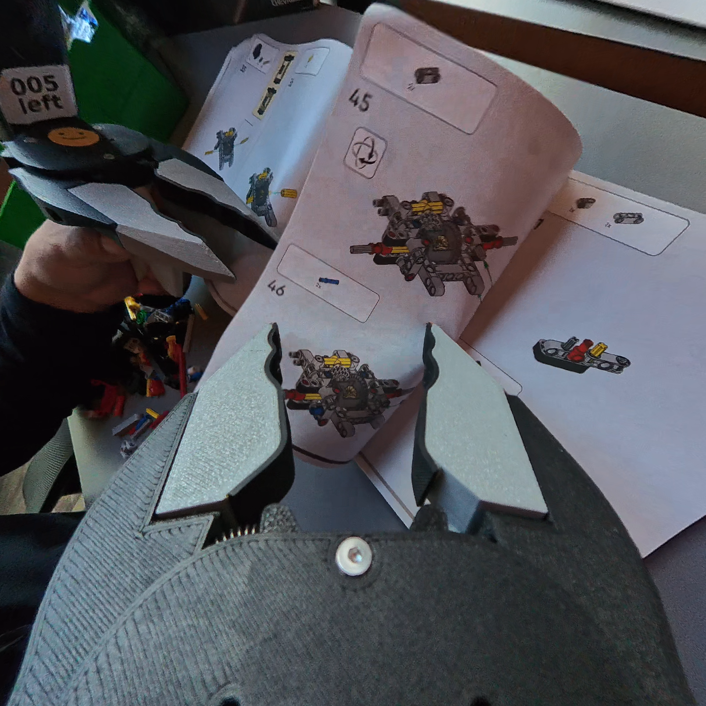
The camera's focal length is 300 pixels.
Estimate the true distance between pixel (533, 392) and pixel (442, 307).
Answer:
0.059 m
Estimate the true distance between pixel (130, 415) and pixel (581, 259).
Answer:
0.427 m
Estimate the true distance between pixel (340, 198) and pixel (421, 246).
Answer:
0.044 m
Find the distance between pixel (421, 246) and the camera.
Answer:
0.137 m
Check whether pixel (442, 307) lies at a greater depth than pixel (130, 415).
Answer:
no
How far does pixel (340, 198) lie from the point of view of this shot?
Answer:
0.137 m
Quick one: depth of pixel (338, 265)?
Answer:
0.144 m
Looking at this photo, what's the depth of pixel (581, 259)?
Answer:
0.139 m
